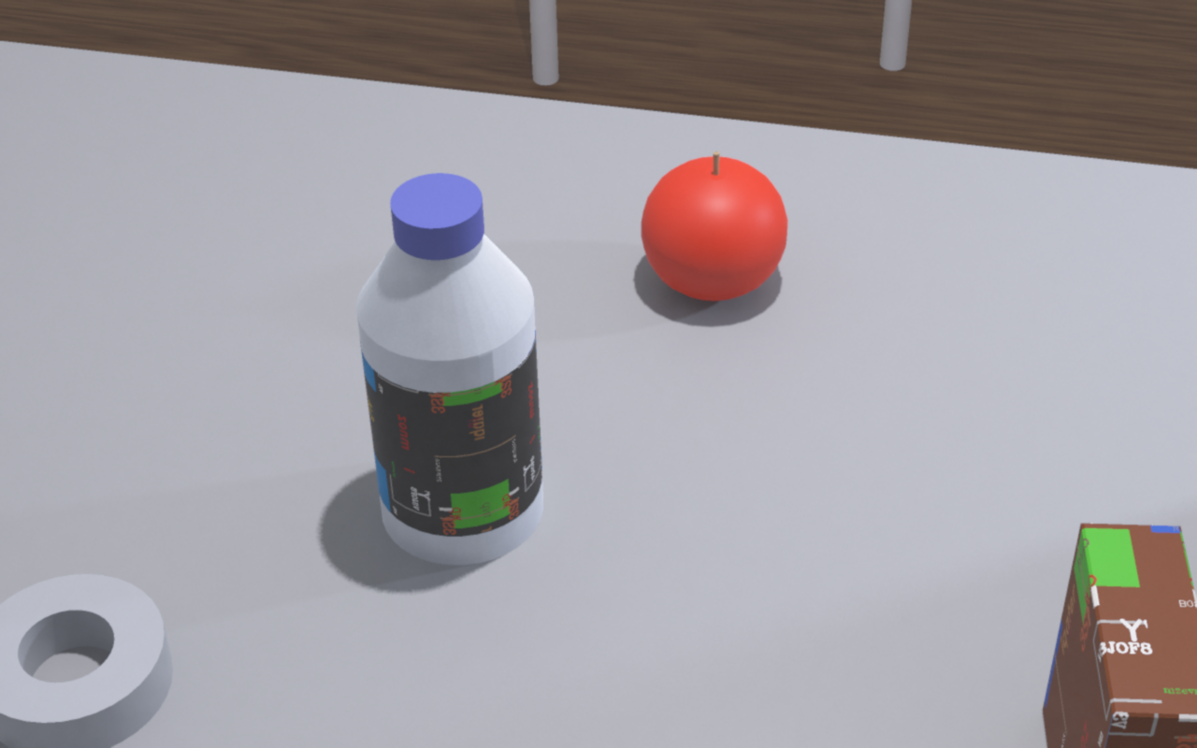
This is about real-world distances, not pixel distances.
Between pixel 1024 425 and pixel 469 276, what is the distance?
0.243 meters

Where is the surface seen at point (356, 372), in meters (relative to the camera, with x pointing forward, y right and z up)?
(0.806, -0.097, 0.001)

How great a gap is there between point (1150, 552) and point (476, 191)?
241 mm

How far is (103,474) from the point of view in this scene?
2.510ft

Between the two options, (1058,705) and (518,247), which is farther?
(518,247)

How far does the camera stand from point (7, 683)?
2.182 ft

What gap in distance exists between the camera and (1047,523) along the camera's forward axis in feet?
2.422

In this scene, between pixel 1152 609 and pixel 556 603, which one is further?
pixel 556 603

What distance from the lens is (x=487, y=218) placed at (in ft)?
2.891

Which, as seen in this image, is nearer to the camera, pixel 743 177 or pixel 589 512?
pixel 589 512

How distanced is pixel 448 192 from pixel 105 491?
0.198m

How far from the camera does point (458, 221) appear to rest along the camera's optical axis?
0.647 meters

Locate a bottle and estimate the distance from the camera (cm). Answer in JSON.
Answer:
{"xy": [451, 380], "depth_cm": 66.8}

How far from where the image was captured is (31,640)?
0.686 m

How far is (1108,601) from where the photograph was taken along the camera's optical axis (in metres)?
0.588

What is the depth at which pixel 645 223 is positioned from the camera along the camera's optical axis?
818mm

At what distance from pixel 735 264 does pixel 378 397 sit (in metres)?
0.181

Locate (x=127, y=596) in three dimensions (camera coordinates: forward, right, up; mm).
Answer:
(693, -162, -77)
